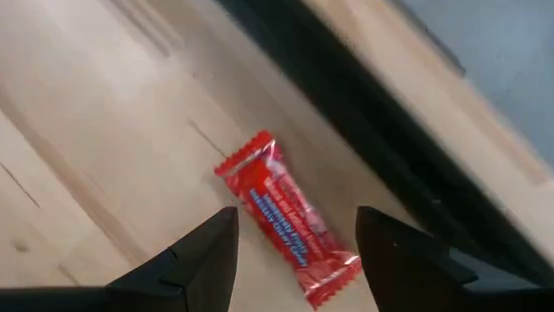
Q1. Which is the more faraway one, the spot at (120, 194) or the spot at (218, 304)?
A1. The spot at (120, 194)

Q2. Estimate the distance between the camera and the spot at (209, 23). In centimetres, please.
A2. Approximately 12.2 cm

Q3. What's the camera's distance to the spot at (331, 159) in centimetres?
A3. Approximately 11.8 cm

